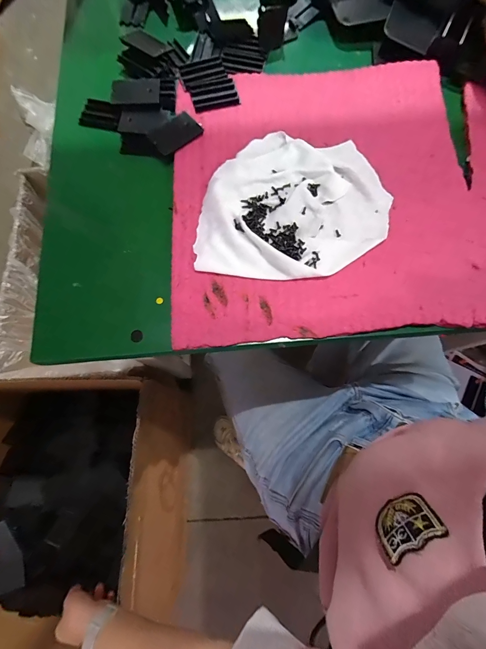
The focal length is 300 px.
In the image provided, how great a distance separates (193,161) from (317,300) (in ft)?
0.666

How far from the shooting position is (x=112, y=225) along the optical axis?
313mm

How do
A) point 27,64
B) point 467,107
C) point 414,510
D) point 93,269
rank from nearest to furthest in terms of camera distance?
point 414,510, point 93,269, point 467,107, point 27,64

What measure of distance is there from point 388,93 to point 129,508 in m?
0.692

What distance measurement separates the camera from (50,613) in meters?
0.707

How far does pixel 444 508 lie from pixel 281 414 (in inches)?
11.63

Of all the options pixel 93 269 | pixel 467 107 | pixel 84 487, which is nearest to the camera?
pixel 93 269

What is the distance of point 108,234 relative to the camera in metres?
0.310

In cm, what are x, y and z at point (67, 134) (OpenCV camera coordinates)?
(-20.1, -21.8, 34.0)

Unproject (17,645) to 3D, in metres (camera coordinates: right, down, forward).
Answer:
(-0.484, 0.688, 0.635)

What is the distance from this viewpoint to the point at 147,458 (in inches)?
21.92

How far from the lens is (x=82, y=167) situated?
0.327 metres

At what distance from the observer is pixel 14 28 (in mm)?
1399

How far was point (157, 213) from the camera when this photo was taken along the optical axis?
31.8cm

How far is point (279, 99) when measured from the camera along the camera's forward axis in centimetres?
34.7

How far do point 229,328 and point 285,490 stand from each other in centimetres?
27.5

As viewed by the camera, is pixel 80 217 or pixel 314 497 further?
pixel 314 497

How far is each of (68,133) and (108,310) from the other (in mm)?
222

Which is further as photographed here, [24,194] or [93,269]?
[24,194]

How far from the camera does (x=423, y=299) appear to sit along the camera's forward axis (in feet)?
0.945

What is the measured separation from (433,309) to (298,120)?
0.255 meters

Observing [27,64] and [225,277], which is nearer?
[225,277]

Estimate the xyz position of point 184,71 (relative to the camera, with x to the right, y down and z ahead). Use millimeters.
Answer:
(-69, -302, 354)
